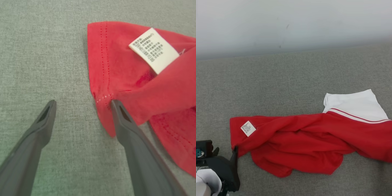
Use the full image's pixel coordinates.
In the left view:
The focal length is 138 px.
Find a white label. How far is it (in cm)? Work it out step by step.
Pixel: (153, 50)
Edges: (139, 35), (168, 64)
Size in pixels = √((168 - 139)² + (64 - 35)²) = 41 px
Actual size ≈ 3.3 cm
Distance = focal length · actual size / size in pixels = 138 · 3.3 / 41 = 11.1 cm
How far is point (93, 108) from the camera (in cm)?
11.4
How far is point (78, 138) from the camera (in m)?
0.104
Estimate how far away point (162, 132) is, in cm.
11.6
